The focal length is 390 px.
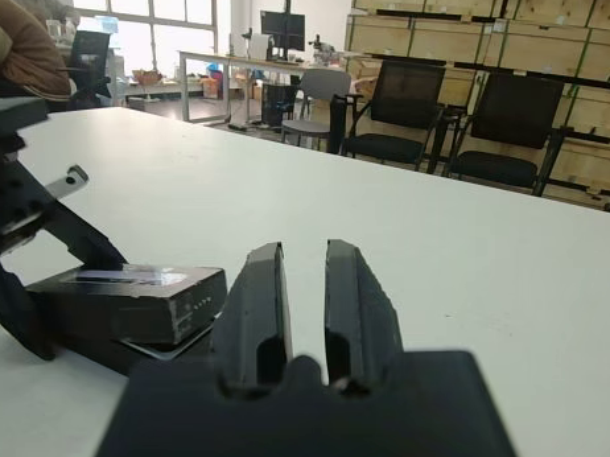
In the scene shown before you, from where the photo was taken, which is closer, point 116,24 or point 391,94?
point 391,94

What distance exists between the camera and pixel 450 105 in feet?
8.862

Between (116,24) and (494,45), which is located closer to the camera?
(494,45)

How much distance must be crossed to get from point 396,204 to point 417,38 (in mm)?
2753

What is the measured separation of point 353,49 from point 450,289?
10.354ft

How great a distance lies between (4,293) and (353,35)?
331.8cm

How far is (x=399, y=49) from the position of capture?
2.955m

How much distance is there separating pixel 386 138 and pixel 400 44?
2.653 ft

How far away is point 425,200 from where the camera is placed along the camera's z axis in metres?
0.546

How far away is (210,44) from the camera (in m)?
4.766

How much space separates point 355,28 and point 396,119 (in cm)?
94.9

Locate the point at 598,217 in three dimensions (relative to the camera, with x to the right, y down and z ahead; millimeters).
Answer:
(415, -16, 547)

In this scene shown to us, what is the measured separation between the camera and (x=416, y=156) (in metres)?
2.438

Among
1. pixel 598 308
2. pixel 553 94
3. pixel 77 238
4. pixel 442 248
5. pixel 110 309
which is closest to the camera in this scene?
pixel 110 309

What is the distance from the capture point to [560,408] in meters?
0.223

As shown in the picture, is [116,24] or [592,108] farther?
[116,24]

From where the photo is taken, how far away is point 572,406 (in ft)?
0.737

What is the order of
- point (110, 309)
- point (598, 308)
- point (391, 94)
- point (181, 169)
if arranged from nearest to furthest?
point (110, 309) < point (598, 308) < point (181, 169) < point (391, 94)

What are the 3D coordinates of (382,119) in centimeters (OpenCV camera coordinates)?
(51.3, -71.7, 267.7)

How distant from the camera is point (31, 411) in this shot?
0.627ft

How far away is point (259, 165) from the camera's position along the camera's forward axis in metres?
0.616

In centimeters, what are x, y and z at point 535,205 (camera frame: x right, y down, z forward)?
(33.6, -3.3, 57.2)

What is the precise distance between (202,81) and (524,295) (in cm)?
464.8
